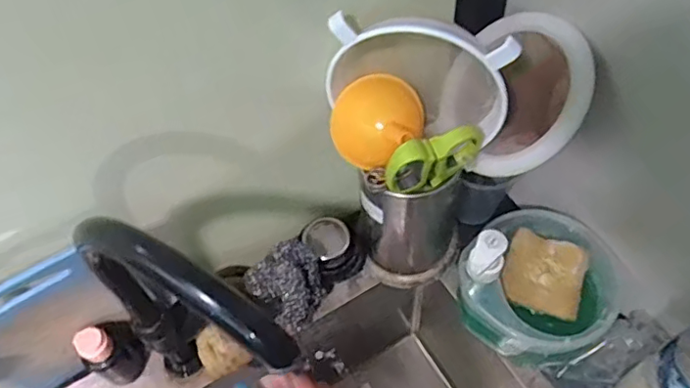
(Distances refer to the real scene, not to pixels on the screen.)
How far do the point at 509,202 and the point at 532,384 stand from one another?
21.2 centimetres

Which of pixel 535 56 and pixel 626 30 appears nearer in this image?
pixel 626 30

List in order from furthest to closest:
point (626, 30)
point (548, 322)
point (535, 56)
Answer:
point (548, 322) → point (535, 56) → point (626, 30)

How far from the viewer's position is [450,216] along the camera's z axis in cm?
64.6

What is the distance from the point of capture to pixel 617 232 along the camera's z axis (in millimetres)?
556

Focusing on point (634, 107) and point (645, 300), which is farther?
point (645, 300)

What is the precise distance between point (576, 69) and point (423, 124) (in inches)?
5.33

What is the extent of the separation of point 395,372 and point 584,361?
263mm

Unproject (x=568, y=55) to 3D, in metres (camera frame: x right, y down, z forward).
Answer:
(0.177, -0.110, 0.456)

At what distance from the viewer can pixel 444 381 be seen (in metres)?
0.764

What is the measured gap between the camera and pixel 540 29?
1.573ft

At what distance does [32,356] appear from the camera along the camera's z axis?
1.688 ft

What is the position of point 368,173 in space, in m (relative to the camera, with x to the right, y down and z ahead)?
(0.021, -0.018, 0.514)

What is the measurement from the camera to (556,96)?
1.543 feet

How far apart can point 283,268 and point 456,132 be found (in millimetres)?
228

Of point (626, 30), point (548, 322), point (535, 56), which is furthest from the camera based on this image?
point (548, 322)

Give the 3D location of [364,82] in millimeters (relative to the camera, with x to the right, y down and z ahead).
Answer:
(17, -94, 488)

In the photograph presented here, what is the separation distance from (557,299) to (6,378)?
1.658 feet

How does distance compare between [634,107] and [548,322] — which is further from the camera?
[548,322]

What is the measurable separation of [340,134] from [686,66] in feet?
0.870

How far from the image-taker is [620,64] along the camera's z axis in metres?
0.461

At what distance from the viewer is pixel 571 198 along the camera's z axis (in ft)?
1.935

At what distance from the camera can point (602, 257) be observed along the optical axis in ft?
1.857
